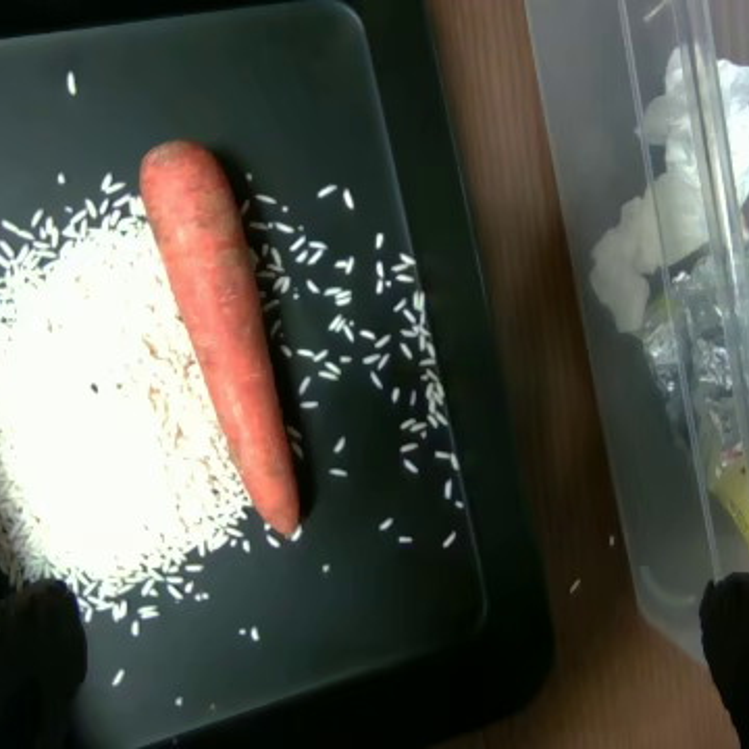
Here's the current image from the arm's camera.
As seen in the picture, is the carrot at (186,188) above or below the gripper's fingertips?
above

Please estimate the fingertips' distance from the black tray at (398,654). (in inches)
7.4 in

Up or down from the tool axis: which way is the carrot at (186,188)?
up

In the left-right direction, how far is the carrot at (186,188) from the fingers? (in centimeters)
6.4 cm left

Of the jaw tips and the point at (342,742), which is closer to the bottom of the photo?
the point at (342,742)

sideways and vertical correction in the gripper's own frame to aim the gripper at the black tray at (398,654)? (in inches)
0.2 in right, then 5.7 in down

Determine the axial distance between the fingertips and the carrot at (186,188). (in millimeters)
149 mm

